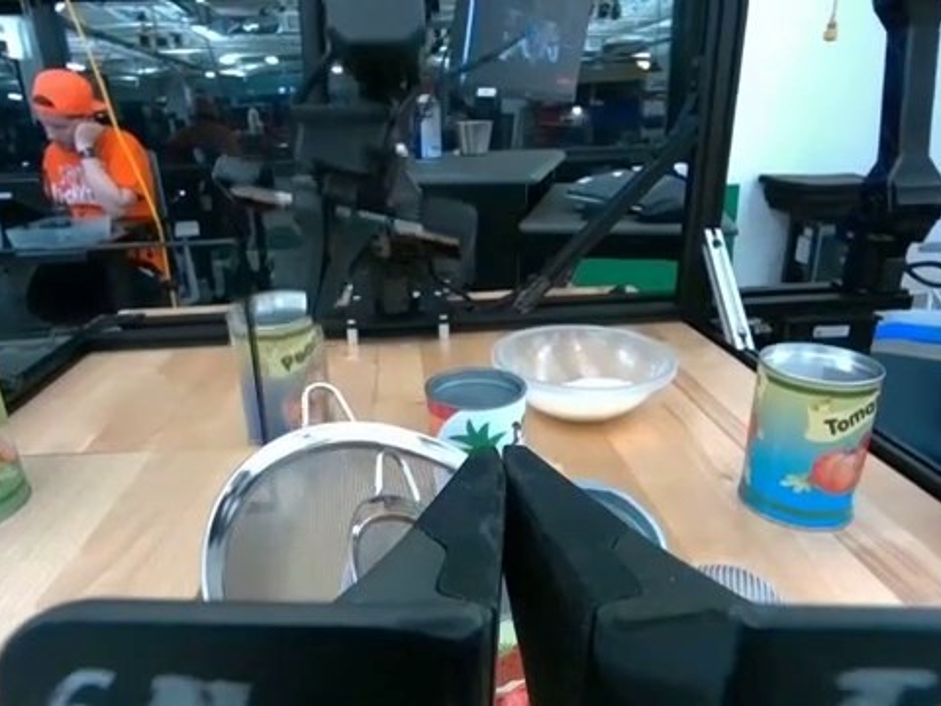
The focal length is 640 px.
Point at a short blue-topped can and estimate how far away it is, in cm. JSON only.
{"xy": [816, 393], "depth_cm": 36.3}
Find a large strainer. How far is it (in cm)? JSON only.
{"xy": [324, 497], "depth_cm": 30.0}
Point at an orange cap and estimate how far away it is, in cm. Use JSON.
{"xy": [63, 97], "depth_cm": 217.2}
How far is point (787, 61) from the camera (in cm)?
290.9
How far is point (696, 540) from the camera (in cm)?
38.4
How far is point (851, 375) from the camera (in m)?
0.37
